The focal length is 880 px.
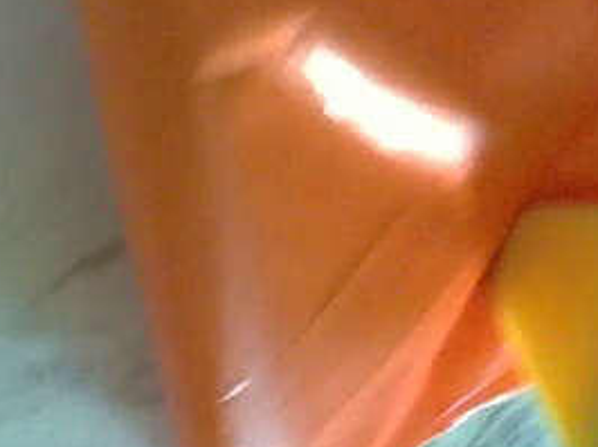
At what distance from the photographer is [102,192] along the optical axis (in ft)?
0.305

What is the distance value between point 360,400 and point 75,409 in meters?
0.041

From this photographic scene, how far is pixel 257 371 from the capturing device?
0.364 feet

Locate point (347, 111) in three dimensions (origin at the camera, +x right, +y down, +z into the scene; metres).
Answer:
(0.005, -0.012, 0.103)

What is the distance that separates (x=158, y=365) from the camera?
0.347ft

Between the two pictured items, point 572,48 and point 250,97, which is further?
point 572,48

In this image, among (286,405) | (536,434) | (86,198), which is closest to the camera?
(86,198)

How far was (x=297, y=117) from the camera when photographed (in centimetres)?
9.9

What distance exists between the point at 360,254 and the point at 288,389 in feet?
0.066

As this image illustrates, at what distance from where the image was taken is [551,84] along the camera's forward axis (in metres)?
0.117

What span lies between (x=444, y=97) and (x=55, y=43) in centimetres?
4.7

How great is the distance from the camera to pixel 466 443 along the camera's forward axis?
0.160 metres

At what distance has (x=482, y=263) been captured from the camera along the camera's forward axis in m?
0.127

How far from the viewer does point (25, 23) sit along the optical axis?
0.267 feet

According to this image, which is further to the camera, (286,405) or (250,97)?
(286,405)

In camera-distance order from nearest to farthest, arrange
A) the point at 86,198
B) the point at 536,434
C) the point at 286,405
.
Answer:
the point at 86,198
the point at 286,405
the point at 536,434

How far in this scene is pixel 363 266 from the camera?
114 millimetres

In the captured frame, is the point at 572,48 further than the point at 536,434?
No

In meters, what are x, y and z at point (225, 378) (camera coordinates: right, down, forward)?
(-0.009, 0.019, 0.109)

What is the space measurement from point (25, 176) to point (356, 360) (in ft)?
0.174

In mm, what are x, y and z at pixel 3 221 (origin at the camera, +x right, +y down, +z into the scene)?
(-29, 0, 87)

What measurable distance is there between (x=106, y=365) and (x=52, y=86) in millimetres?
34

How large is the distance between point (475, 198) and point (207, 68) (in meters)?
0.046
